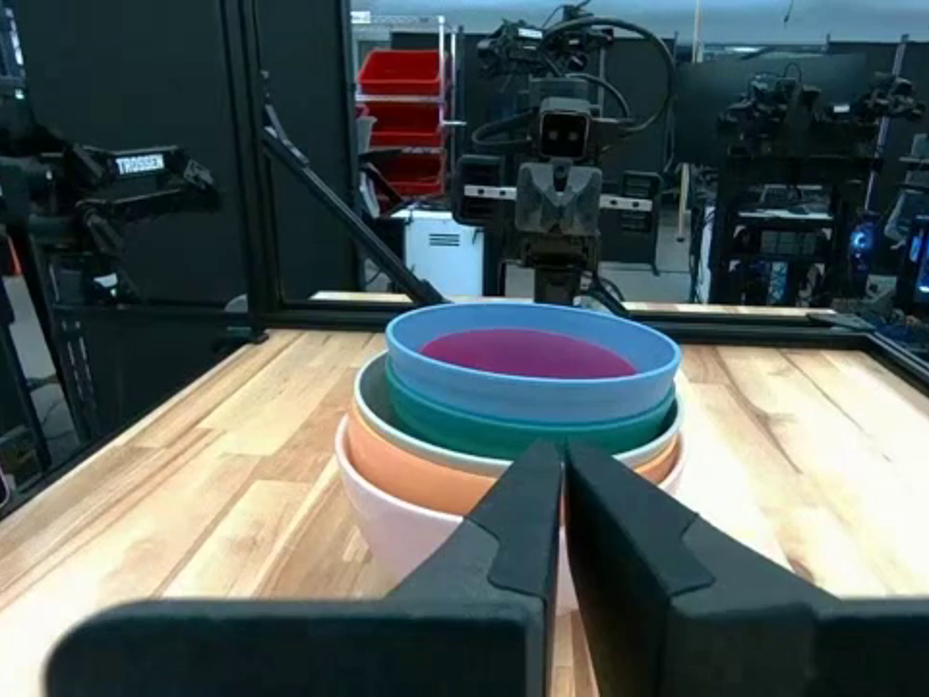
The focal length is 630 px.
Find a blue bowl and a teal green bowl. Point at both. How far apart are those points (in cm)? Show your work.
Blue bowl: at (513, 397), depth ≈ 26.2 cm
Teal green bowl: at (461, 432), depth ≈ 26.8 cm
Difference in the image plane ≈ 2.7 cm
Depth difference = 26.8 − 26.2 = 0.6 cm
Distance = √(difference in the image plane² + depth difference²) = √(2.7² + 0.6²) = 2.8 cm
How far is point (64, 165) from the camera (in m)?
0.716
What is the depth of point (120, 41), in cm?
119.0
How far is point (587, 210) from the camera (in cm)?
53.5
